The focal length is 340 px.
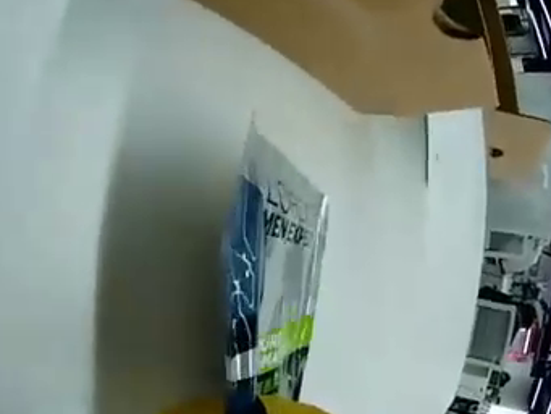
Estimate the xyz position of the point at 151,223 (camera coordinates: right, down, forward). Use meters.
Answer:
(-0.042, 0.005, 0.111)

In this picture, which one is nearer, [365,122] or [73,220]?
[73,220]

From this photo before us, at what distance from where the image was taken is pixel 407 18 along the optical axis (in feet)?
0.374

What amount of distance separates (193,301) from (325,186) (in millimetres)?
100

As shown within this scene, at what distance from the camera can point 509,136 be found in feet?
0.620

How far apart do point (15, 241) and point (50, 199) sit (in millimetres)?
17

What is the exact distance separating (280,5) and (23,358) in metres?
0.158

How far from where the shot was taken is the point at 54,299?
0.084 metres

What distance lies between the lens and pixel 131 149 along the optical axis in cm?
10.6

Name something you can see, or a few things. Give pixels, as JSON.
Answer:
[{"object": "pouch", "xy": [275, 287]}]

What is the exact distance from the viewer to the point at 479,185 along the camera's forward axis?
0.650 metres

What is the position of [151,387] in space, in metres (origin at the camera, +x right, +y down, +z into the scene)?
(-0.045, 0.067, 0.108)

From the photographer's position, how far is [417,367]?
0.362m

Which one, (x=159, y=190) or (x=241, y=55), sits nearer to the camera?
(x=159, y=190)

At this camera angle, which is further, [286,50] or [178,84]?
[286,50]

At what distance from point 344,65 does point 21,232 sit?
0.159 meters

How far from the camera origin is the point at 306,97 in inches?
6.99

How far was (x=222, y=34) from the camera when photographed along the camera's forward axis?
0.135m
